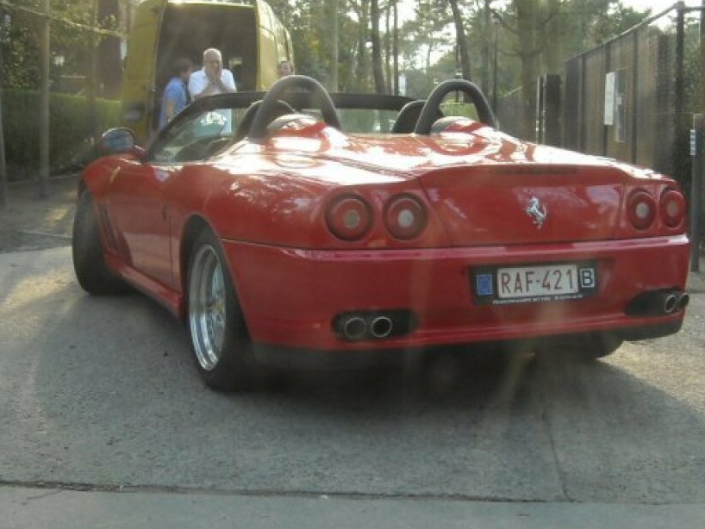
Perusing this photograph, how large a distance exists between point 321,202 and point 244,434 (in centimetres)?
91

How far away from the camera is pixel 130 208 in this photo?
601 centimetres

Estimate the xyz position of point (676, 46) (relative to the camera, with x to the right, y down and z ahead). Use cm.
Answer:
(271, -181, 898)

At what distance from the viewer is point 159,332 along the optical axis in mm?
5959

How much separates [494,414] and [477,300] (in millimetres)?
530

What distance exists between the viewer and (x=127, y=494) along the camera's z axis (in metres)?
3.47

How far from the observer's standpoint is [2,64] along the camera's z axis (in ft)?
50.2

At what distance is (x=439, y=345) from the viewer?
4.06 metres

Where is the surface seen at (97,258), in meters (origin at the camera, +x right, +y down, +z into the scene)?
(-1.59, -0.04, 6.89)

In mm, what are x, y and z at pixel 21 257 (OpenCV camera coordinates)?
(-2630, -61, 8796)

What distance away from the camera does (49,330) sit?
6020mm

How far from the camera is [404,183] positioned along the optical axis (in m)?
4.03

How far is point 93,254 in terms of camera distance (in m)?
6.89

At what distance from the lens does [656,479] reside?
11.7ft

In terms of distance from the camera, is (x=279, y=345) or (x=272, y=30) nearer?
(x=279, y=345)

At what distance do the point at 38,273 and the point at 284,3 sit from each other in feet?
101

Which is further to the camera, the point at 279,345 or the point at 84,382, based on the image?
the point at 84,382

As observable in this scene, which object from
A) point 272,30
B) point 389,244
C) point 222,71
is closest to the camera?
point 389,244

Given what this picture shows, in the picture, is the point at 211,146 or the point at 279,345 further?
the point at 211,146

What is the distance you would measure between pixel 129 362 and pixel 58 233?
5.54 metres

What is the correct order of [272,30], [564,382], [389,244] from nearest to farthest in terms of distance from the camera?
[389,244]
[564,382]
[272,30]

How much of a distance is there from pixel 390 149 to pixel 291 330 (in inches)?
40.9

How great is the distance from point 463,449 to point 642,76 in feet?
25.1
